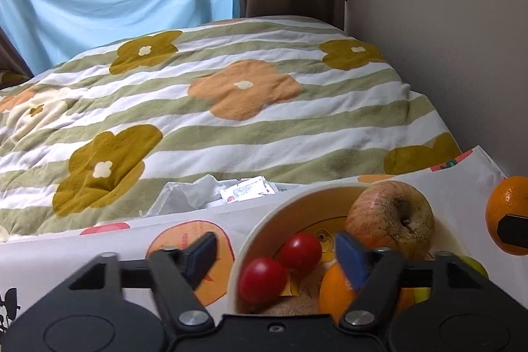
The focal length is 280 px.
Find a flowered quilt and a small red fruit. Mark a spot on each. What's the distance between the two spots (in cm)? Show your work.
Flowered quilt: at (284, 99), depth ≈ 68.8 cm
Small red fruit: at (263, 278), depth ≈ 17.7 cm
Difference in the image plane ≈ 25.5 cm
Depth difference = 68.8 - 17.7 = 51.1 cm
Distance = sqrt(difference in the image plane^2 + depth difference^2) = sqrt(25.5^2 + 51.1^2) = 57.1 cm
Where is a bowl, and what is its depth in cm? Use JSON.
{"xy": [318, 212], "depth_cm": 23.7}
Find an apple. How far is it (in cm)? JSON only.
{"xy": [391, 214], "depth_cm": 18.1}
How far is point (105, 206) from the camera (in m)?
0.46
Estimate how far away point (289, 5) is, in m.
1.17
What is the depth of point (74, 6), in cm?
91.1
